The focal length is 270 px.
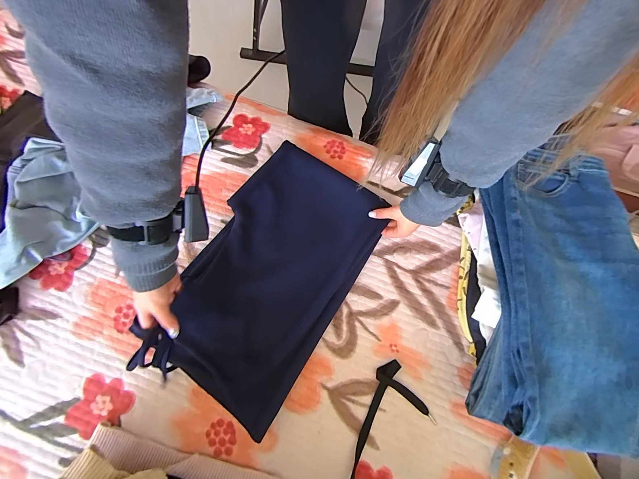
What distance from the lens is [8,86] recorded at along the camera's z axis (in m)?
0.631

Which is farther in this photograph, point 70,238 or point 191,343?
point 70,238

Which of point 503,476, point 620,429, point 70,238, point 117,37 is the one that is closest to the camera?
point 117,37

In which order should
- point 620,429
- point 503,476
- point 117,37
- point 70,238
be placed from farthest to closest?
point 70,238 → point 503,476 → point 620,429 → point 117,37

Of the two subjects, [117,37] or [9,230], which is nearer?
[117,37]

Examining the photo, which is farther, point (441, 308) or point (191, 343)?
point (441, 308)

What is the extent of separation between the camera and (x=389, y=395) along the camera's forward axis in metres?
0.460

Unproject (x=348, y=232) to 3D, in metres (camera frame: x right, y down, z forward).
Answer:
(0.055, -0.014, 0.523)

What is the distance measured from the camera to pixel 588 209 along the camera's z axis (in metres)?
0.449

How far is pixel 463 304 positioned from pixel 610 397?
208 mm

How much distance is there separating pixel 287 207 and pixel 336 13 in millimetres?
360

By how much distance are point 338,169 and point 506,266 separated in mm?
353

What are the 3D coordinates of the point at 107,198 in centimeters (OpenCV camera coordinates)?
(-21.3, -4.2, 27.3)

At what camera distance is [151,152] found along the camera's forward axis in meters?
0.255

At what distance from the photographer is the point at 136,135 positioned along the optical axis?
241 mm

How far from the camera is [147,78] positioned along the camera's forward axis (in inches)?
8.49

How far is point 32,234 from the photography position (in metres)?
0.468

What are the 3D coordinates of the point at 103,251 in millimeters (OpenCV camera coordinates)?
(-417, 23, 527)

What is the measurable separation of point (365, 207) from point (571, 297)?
1.122 ft

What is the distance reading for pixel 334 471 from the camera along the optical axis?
1.430ft

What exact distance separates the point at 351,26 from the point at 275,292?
20.12 inches

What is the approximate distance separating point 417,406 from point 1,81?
44.34 inches

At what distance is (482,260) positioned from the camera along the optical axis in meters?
0.473
